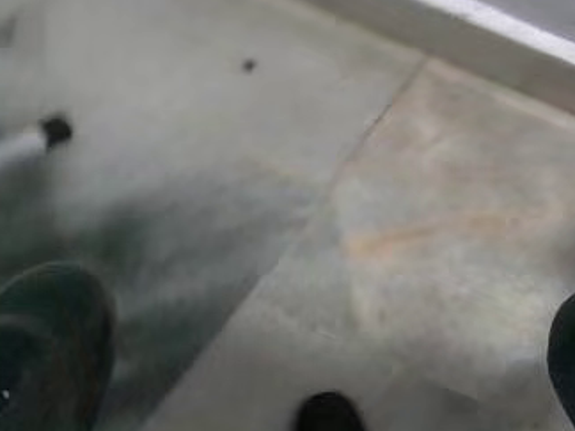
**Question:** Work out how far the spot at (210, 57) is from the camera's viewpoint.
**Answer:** 28.6 inches

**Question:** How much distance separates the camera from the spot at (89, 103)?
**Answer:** 29.0 inches

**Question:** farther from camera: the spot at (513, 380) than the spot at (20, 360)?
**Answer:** yes

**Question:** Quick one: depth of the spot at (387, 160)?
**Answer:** 27.4 inches

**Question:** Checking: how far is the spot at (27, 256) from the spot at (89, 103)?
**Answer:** 6.5 inches

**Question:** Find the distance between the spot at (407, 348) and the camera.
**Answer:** 26.0 inches

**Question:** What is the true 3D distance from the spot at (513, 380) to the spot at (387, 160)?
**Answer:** 9.2 inches

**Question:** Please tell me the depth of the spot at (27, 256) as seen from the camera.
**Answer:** 28.0 inches

